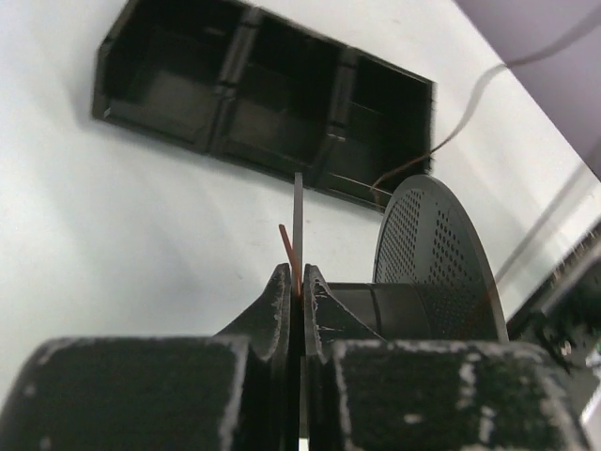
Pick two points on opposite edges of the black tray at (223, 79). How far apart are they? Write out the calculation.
Physical size ≈ 35.8 cm
Edge pixels: (105, 39), (429, 147)
Apparent size = sqrt((429 - 105)^2 + (147 - 39)^2) = 342 px
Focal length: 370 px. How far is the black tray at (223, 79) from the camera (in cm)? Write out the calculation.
Distance = focal length * physical size / apparent size = 370 * 35.8 / 342 = 38.7 cm
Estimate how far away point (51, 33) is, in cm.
41.5
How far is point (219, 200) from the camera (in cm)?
41.2
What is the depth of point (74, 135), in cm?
38.5
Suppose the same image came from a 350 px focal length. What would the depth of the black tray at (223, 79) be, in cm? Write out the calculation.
Distance = focal length * physical size / apparent size = 350 * 35.8 / 342 = 36.6 cm
